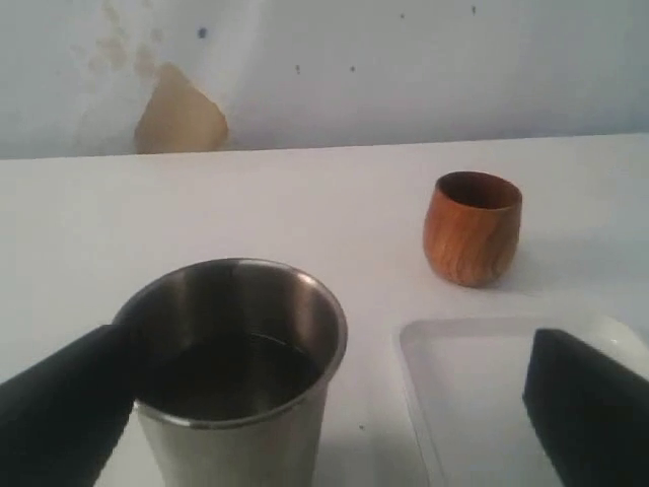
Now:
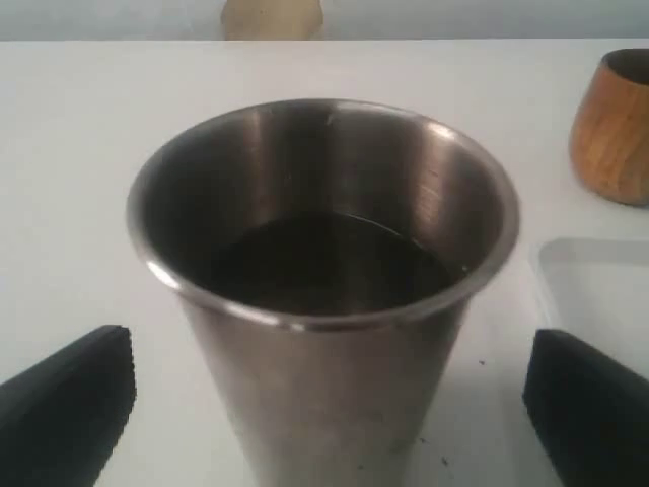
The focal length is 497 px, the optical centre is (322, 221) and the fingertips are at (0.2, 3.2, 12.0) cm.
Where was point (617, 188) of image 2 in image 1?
[456, 275]
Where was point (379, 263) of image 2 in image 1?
[275, 367]
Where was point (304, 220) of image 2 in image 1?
[220, 342]
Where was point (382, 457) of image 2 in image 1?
out of view
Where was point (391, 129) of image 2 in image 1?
[275, 278]
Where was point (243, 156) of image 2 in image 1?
[175, 304]
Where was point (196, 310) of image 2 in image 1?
[147, 420]
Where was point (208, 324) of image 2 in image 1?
[154, 429]
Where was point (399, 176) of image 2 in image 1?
[282, 308]
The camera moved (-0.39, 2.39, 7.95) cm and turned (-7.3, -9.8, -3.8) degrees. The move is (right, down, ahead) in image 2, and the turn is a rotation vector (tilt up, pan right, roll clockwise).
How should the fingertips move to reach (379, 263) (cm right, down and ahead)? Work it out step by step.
Match in image 1: (275, 367)
Lens distortion: small
With the camera's turn undone = (275, 367) rotated by (7.3, 9.8, 3.8) degrees = (353, 299)
Shift in y = 299 − 263 = 36 px
Pixels from centre = 299 − 221 = 78 px
Depth = (focal length × move down − pixels from centre × move ahead) / shift = (497 × 2.39 − 78 × 7.95) / 36 = (1187.83 − 620.1) / 36 = 567.73 / 36 = 15.8 cm
Right of the camera = (x − centre x) × depth / focal length = (379 − 322) × 15.8 / 497 = 1.8 cm
Down from the camera = (y − centre y) × depth / focal length = (263 − 221) × 15.8 / 497 = 1.3 cm
Offset = (right, down, depth) − fingertips = (1.8, 1.3, 15.8) − (0.2, 3.2, 12.0) = (1.6, -1.9, 3.8) cm
Between the fingers? no
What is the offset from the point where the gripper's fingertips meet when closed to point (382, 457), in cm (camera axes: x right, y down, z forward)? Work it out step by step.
Match in image 1: out of view, so can't triangulate
Depth ≈ 14.5 cm
Right of the camera = (x − centre x) × depth / focal length = (382 − 322) × 14.5 / 497 = 1.8 cm
Down from the camera = (y − centre y) × depth / focal length = (457 − 221) × 14.5 / 497 = 6.9 cm
Offset = (right, down, depth) − fingertips = (1.8, 6.9, 14.5) − (0.2, 3.2, 12.0) = (1.6, 3.7, 2.5) cm
Between the fingers? no
